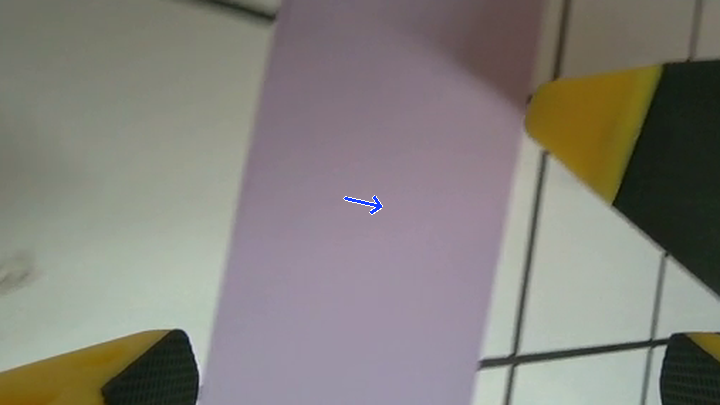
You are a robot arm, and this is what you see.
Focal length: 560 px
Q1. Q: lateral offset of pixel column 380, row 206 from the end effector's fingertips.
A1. 1.4 cm left

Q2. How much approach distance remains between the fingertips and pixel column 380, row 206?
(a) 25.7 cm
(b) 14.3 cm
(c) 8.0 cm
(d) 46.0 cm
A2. (c) 8.0 cm

